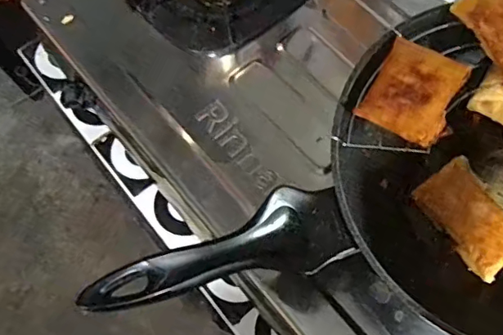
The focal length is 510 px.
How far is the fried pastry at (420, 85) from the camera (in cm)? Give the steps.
Opposite edges: (433, 50), (391, 132)
Physical span ≈ 7.5 cm
Apparent span = √((433 − 391)² + (132 − 50)²) = 92 px
Depth = focal length × physical span ÷ apparent span = 510 × 7.5 ÷ 92 = 41.6 cm
